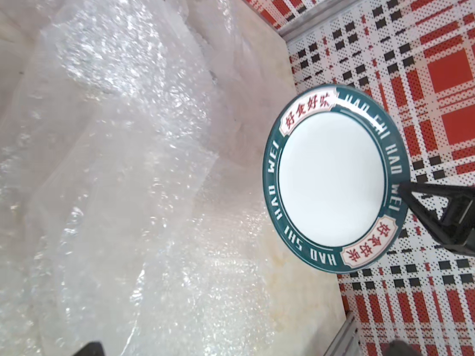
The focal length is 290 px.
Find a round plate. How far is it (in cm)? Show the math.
Location: (337, 162)
Opposite edges: (328, 271), (343, 86)
Size in the image = sqrt((343 - 328)^2 + (271 - 86)^2) = 186 px
True size ≈ 19.6 cm
Distance from the camera = focal length * true size / size in the image = 290 * 19.6 / 186 = 30.6 cm
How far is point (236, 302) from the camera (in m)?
0.381
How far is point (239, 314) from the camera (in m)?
0.379
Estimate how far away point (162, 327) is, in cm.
27.8
